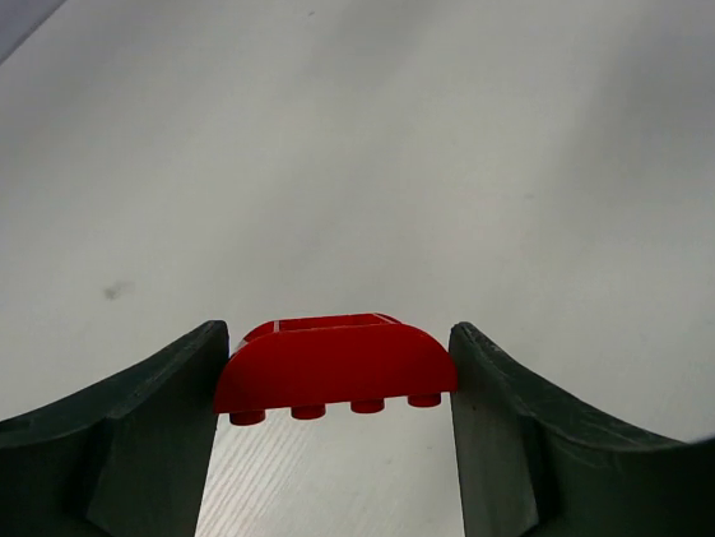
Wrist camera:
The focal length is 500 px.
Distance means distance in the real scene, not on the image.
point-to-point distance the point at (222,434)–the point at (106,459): 253 mm
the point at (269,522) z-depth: 290 mm
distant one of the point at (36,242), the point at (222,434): the point at (36,242)
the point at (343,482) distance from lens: 294 mm
